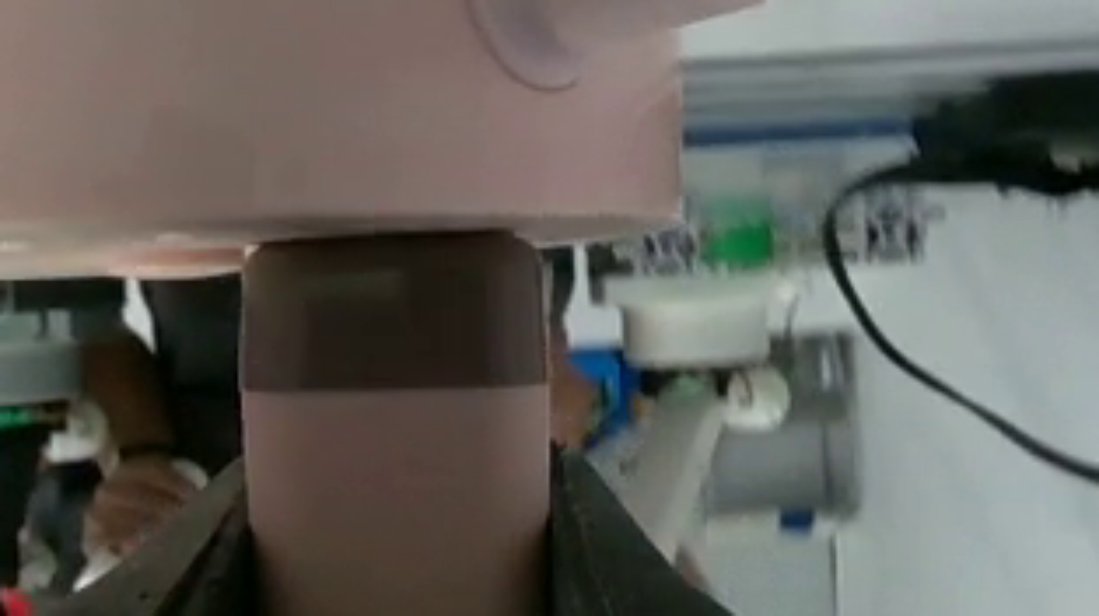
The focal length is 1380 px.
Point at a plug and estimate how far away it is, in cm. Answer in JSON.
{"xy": [400, 484], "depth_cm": 11.8}
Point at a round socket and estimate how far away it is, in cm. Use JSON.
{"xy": [8, 47], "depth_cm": 8.7}
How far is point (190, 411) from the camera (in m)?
1.179
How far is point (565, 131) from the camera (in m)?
0.103
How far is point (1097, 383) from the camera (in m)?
1.247
